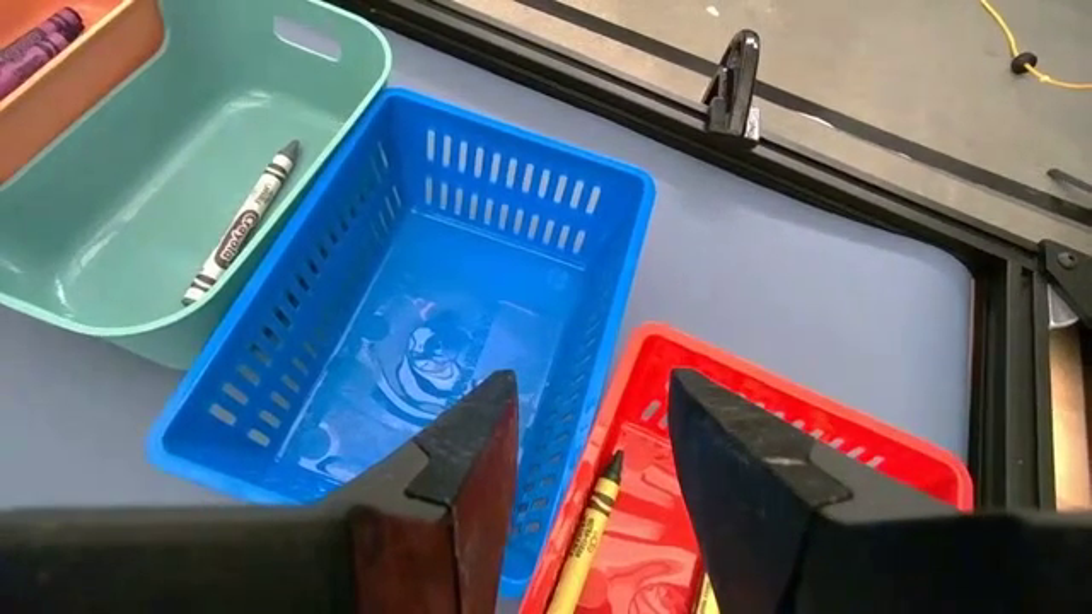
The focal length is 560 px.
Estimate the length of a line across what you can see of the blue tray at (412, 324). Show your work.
Actual size ≈ 11.2 cm
Edges: (261, 268), (601, 392)
Size in the image = √((601 − 261)² + (392 − 268)²) = 362 px
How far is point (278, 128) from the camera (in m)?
0.264
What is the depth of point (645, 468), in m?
0.213
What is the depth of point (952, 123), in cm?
168.5
